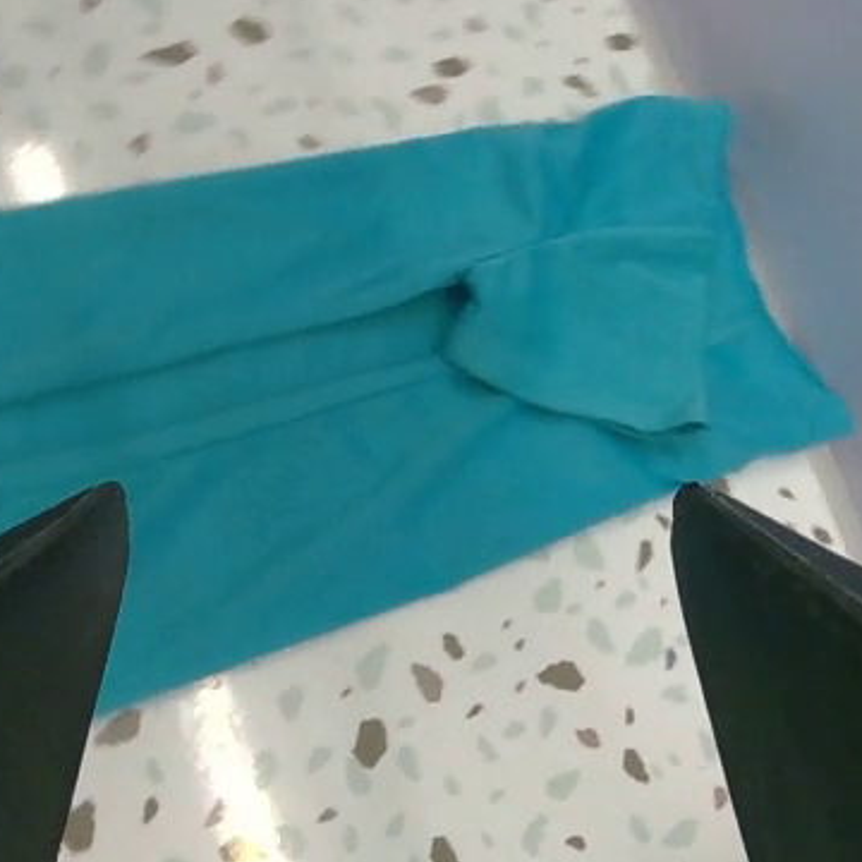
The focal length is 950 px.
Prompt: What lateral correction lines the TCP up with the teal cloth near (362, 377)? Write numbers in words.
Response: two centimetres left

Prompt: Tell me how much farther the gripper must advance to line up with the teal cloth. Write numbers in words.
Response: twenty-two centimetres

